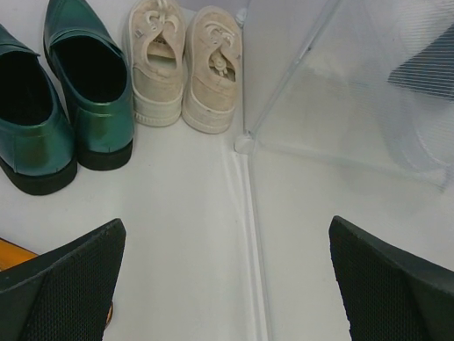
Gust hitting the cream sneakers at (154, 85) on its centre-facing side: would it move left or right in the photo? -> Left.
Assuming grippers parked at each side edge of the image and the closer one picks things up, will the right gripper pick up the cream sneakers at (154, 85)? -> No.
